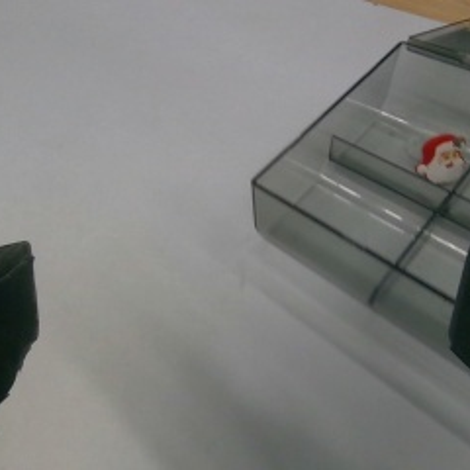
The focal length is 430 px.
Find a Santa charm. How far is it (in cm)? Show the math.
Pixel: (439, 167)
Edges: (440, 136), (440, 183)
Size in pixels = 183 - 136 = 47 px
True size ≈ 2.3 cm
Depth = focal length * true size / size in pixels = 430 * 2.3 / 47 = 21.0 cm
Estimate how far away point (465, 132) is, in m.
0.223
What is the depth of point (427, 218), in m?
0.201
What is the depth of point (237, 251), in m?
0.210
